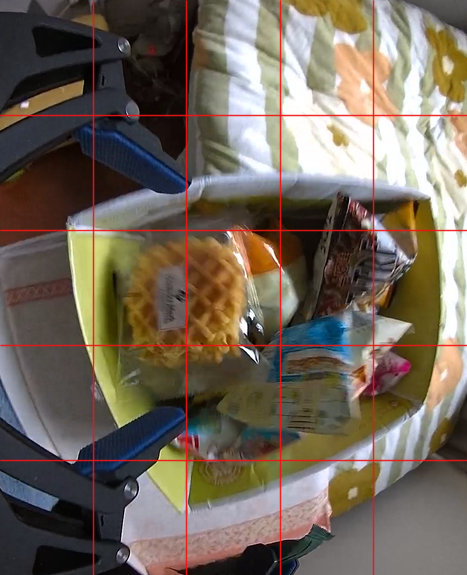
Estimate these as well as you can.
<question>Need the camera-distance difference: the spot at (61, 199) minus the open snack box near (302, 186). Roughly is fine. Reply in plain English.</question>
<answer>From the viewpoint, the spot at (61, 199) is farther than the open snack box near (302, 186) by approximately 59 centimetres.</answer>
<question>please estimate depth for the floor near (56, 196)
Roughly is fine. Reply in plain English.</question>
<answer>Judging by eye, the floor near (56, 196) is 77 centimetres from the camera.</answer>
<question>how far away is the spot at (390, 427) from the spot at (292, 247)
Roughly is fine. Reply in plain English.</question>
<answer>The distance of the spot at (292, 247) from the spot at (390, 427) is about 24 centimetres.</answer>
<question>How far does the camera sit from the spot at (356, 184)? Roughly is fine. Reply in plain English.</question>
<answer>The spot at (356, 184) appears at a camera distance of 18 centimetres.</answer>
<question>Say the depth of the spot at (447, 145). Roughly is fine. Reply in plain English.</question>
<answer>The spot at (447, 145) is at a depth of 61 centimetres.</answer>
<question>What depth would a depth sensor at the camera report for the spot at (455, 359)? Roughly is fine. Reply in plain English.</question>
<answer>From the viewpoint of this photo, the spot at (455, 359) is 76 centimetres away.</answer>
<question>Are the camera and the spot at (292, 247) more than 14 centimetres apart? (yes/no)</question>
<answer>yes</answer>
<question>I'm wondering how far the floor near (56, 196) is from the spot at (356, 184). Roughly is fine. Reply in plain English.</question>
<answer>From the spot at (356, 184) to the floor near (56, 196) it is 97 centimetres.</answer>
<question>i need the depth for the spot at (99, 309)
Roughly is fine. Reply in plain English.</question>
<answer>Relative to the camera, the spot at (99, 309) sits at a depth of 17 centimetres.</answer>
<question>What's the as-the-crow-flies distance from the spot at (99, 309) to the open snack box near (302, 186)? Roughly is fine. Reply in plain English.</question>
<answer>The estimated distance from the open snack box near (302, 186) to the spot at (99, 309) is 17 centimetres.</answer>
